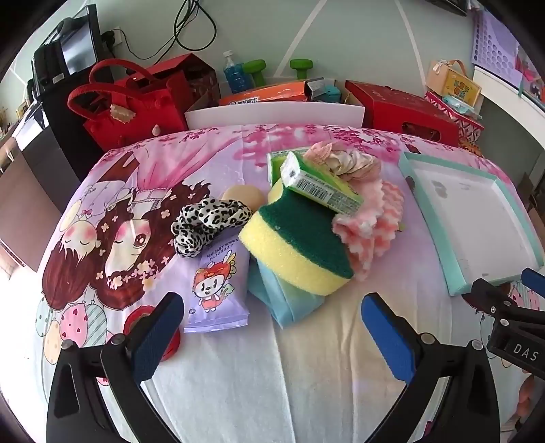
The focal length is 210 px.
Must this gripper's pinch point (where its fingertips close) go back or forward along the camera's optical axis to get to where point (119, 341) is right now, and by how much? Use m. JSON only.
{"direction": "back", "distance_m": 0.072}

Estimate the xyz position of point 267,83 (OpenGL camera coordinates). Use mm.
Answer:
(-13, 518, -587)

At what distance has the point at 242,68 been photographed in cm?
49.6

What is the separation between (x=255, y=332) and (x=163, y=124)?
485 millimetres

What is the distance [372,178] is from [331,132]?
211 mm

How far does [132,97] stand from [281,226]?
0.468m

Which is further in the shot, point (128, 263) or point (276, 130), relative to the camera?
point (276, 130)

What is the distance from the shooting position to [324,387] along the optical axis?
0.129 metres

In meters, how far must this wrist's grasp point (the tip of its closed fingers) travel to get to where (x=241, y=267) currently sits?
0.037

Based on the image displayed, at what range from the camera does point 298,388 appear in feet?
0.428

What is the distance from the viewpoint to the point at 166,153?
344mm

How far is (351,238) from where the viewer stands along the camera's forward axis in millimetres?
152

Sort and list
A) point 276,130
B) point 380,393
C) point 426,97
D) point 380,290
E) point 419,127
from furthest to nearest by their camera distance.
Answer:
point 426,97 > point 419,127 > point 276,130 > point 380,290 > point 380,393

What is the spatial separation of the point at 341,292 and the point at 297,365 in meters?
0.076

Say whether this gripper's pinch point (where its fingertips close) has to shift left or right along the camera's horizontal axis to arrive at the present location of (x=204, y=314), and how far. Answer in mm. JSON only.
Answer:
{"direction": "left", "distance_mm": 50}

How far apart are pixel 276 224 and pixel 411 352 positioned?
3.77 inches

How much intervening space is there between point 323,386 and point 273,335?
0.199ft

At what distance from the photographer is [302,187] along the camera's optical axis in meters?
0.148

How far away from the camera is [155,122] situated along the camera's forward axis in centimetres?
39.5

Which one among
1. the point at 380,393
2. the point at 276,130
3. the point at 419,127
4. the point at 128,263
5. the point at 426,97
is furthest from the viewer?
the point at 426,97

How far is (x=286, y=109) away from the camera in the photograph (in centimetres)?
38.9

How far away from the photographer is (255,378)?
0.451ft

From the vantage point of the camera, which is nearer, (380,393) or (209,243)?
(380,393)

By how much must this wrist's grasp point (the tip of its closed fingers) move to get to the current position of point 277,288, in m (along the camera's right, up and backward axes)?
(0.004, -0.006, -0.023)

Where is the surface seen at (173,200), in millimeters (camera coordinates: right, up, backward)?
(-133, 46, -261)

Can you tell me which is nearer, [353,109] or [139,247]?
[139,247]

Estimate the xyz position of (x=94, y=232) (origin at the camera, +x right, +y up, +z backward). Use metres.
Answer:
(-0.262, 0.003, -0.227)
